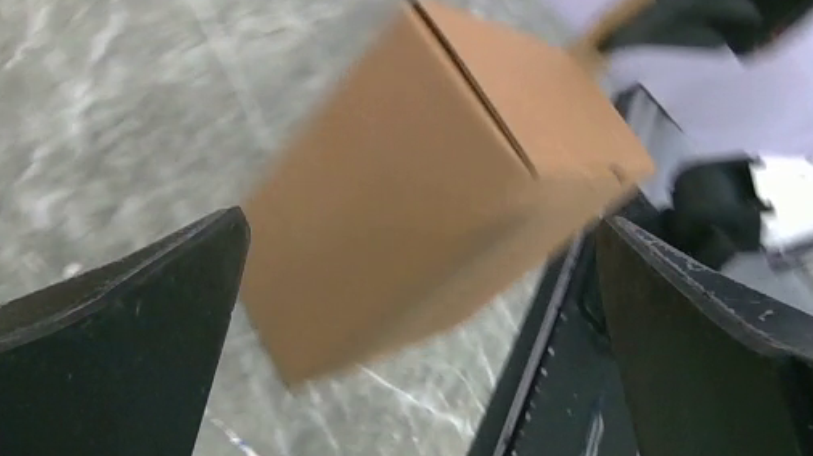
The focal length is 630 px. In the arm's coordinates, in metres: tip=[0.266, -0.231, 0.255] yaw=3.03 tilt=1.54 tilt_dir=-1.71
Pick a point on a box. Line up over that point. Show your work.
Box: pixel (468, 148)
Spot straight below the gripper: (143, 426)
Offset right in the image ≈ 0.007 m
Offset up in the image ≈ 0.021 m
Image right, in the arm's axes = (cos(yaw), sin(yaw)) = (cos(3.03), sin(3.03)) = (-0.994, 0.111)
Image up, in the arm's axes = (-sin(yaw), cos(yaw)) = (-0.111, -0.994)
Move = offset right × image right + offset up × image up = 0.007 × (-0.994, 0.111) + 0.021 × (-0.111, -0.994) = (-0.009, -0.020) m
New position = tip + move = (0.266, -0.231) + (-0.009, -0.020) = (0.257, -0.251) m
Distance to move = √((-0.009)² + (-0.020)²) = 0.022 m
Already lined up (within 0.02 m)? 0.022 ≥ 0.02, so no
